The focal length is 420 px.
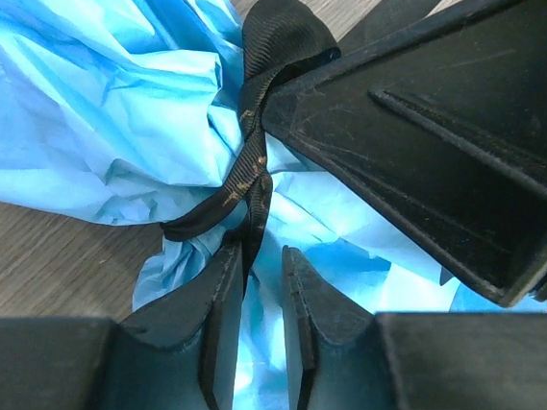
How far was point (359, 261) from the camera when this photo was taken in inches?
5.93

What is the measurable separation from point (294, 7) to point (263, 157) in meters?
0.043

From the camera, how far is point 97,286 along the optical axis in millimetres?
181

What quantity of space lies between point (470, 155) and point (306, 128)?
0.136ft

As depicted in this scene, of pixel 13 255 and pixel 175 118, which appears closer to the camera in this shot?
pixel 175 118

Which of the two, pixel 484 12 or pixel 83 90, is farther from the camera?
pixel 83 90

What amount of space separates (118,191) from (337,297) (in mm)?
70

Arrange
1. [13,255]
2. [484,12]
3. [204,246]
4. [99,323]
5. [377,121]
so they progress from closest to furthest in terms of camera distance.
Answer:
[99,323], [484,12], [377,121], [204,246], [13,255]

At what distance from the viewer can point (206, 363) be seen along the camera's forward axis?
0.222 ft

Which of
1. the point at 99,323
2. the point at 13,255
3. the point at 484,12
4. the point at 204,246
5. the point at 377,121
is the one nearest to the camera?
the point at 99,323

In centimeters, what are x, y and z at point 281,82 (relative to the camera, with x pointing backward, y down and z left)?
(-11.6, -3.5, -0.2)

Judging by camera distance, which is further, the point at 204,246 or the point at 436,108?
the point at 204,246

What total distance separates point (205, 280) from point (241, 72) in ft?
0.193

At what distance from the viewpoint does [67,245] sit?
173 millimetres

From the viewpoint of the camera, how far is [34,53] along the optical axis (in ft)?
0.302

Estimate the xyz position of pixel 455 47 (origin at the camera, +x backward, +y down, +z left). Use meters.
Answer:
(-0.084, -0.032, -0.037)

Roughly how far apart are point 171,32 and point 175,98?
0.020 metres

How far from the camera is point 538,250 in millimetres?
77

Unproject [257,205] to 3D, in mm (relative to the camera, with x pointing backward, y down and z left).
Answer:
(-129, 0, 5)

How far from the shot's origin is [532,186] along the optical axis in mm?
78

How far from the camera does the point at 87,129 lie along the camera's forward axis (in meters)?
0.100

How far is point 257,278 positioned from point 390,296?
0.161 feet

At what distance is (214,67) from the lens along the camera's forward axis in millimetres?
106
